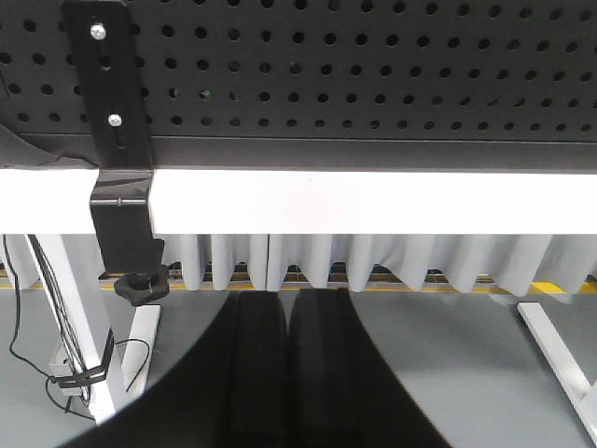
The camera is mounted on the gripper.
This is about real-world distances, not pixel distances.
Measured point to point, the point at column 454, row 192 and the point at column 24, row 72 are 24 centimeters apart.
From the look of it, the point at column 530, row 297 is 140 centimeters from the camera.
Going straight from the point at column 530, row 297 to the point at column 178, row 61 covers 145 centimeters.
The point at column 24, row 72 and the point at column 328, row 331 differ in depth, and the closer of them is the point at column 328, row 331.
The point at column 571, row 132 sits 28 centimeters from the camera.
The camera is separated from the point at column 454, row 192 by 27 centimeters.
